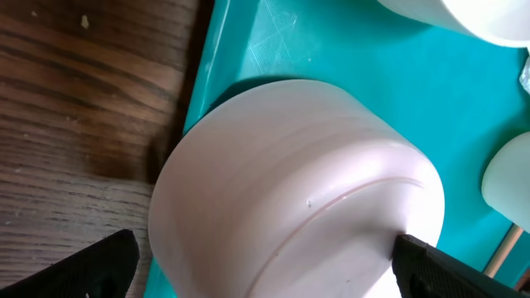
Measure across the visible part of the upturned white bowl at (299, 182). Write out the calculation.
Actual size ≈ 10.0 cm
Edge pixels: (154, 188), (442, 188)
Apparent size = 442 - 154 = 288 px
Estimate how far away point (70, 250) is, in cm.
11.5
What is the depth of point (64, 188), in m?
0.10
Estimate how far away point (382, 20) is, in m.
0.12
